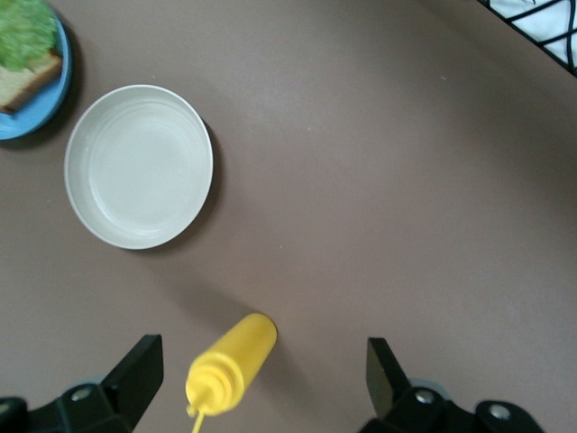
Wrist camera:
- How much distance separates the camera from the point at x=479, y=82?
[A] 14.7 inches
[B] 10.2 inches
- [A]
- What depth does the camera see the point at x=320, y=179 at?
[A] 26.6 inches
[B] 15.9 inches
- [B]
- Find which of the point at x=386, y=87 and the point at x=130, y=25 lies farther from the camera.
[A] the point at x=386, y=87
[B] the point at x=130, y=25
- [B]
